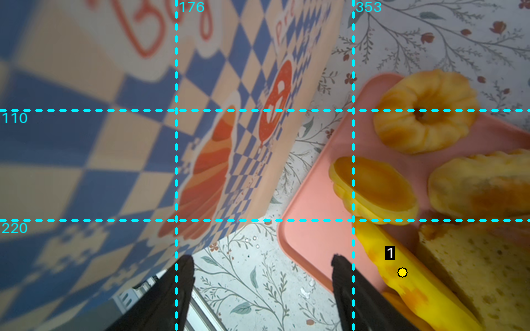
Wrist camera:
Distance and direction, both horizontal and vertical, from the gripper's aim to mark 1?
13.5 cm right, then 8.2 cm down.
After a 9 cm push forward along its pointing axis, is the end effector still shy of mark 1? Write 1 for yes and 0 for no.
0
